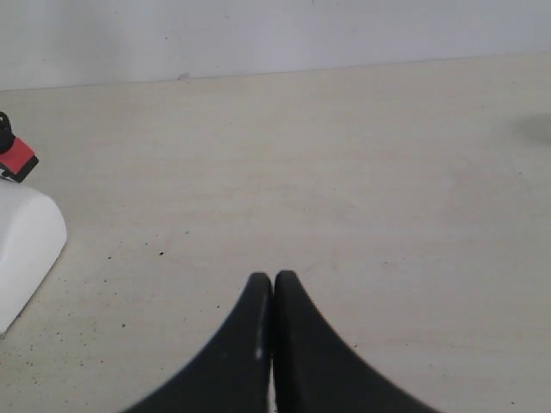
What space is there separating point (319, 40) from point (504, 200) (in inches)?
14.01

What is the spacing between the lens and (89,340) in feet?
1.028

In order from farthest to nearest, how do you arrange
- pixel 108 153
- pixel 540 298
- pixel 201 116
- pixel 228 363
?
pixel 201 116 → pixel 108 153 → pixel 540 298 → pixel 228 363

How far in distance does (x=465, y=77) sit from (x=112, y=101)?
0.514m

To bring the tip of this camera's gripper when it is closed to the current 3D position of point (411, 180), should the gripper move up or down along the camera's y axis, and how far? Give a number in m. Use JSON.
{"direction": "up", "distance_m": 0.040}

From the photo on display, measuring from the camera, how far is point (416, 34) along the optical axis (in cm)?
60.3

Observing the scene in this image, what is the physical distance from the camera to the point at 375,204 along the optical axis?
397 millimetres

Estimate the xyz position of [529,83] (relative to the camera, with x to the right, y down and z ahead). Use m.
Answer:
(0.330, -0.135, 0.553)

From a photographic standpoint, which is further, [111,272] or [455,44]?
[455,44]

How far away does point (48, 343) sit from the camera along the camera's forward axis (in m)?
0.315

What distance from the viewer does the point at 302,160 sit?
0.468m

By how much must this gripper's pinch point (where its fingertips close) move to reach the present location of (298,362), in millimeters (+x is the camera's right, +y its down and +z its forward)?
(5, -2, -47)

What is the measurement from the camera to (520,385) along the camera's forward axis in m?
0.255

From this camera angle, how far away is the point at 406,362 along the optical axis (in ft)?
0.897

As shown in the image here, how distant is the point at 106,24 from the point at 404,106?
1.464 ft

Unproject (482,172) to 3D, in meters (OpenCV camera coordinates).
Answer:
(0.204, -0.016, 0.419)

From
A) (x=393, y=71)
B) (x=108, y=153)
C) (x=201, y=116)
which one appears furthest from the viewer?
(x=393, y=71)

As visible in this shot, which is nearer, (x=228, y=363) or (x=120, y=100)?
(x=228, y=363)

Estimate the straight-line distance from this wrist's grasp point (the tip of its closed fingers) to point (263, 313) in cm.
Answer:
2.9

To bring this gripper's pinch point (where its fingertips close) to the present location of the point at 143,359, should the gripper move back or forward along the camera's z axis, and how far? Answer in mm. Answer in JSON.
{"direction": "forward", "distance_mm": 176}

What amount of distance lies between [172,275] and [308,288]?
0.374ft

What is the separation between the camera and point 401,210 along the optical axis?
0.387m

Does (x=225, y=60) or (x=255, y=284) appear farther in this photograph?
(x=225, y=60)

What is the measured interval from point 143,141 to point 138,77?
194 millimetres

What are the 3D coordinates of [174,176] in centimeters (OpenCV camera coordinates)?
(-11.1, -1.3, 46.9)

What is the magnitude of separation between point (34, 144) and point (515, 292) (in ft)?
1.872

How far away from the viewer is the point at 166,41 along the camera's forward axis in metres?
0.642
